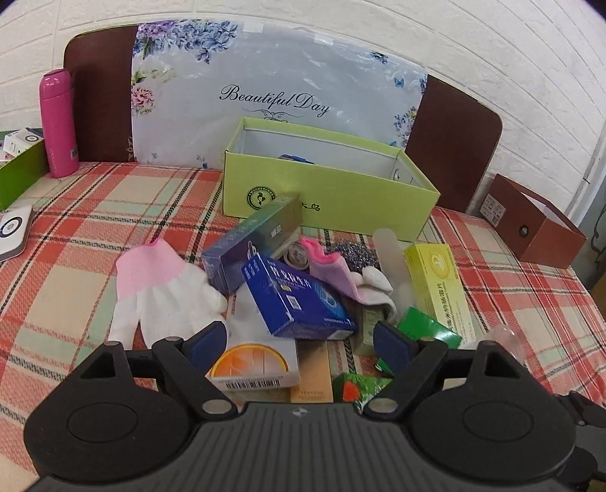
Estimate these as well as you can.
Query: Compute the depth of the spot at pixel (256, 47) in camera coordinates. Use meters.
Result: 0.334 m or so.
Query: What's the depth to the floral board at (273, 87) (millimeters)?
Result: Estimated at 379 mm.
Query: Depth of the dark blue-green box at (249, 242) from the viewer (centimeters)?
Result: 25.2 cm or so.
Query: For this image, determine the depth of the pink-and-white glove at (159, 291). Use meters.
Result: It's 0.235 m away.
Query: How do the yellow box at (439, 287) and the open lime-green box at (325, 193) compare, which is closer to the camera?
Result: The yellow box is closer.
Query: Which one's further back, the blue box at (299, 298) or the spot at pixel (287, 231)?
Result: That's the spot at pixel (287, 231).
